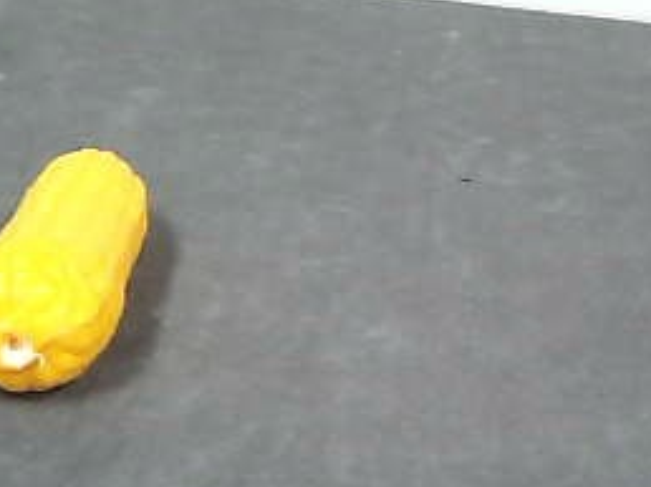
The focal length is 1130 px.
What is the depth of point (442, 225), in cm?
46.9
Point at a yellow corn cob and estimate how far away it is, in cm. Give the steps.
Location: (36, 299)
Endpoints: (3, 229), (116, 325)
Apparent size = sqrt((116 - 3)^2 + (325 - 229)^2) = 148 px
Physical size: about 4.5 cm
Distance from the camera = focal length * physical size / apparent size = 1130 * 4.5 / 148 = 34.4 cm
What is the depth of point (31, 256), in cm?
33.2
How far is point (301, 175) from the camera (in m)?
0.494
